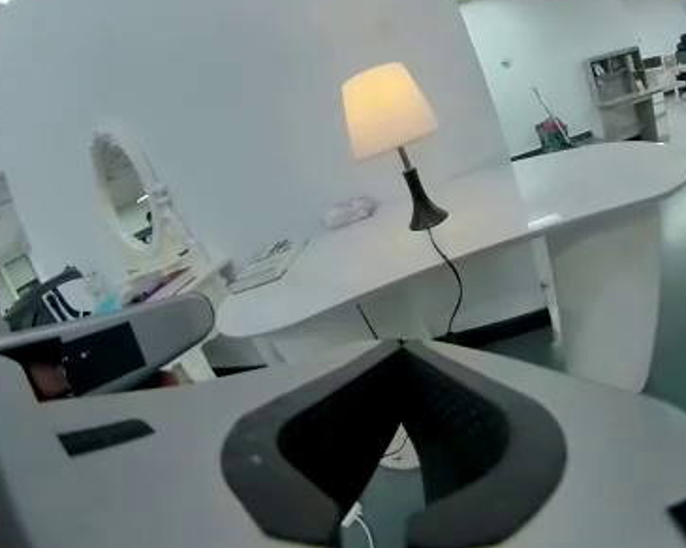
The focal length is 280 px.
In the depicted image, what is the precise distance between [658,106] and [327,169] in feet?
13.586

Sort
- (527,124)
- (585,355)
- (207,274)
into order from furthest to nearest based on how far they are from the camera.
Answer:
(527,124), (207,274), (585,355)

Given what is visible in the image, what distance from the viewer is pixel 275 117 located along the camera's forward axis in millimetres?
926

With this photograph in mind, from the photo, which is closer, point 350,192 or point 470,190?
point 470,190

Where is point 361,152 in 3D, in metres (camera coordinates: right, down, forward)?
(0.033, -0.244, 0.540)

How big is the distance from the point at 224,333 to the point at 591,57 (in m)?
4.331

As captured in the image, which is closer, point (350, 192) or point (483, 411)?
point (483, 411)

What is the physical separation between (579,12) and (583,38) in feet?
1.153

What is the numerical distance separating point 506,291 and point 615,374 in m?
0.518

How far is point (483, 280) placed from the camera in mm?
1040

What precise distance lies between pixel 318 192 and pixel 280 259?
34.5 centimetres

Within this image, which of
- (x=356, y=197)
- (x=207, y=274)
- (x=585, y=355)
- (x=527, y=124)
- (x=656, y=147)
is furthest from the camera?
(x=527, y=124)

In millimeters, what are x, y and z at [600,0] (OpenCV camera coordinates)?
(3031, -3177, 1489)

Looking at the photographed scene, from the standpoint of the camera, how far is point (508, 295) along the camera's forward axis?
1045 millimetres

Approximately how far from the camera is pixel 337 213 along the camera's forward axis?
3.076 feet

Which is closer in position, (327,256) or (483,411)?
(483,411)

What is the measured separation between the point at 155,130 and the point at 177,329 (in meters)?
1.436

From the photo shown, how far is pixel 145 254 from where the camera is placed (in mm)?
1487

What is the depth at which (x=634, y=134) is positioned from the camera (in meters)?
2.166

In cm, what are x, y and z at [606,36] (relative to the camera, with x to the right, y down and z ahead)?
(313.1, -274.8, 170.9)

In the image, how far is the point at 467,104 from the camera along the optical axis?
0.722 meters

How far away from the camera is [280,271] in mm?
793

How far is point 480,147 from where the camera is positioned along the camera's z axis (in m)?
0.780
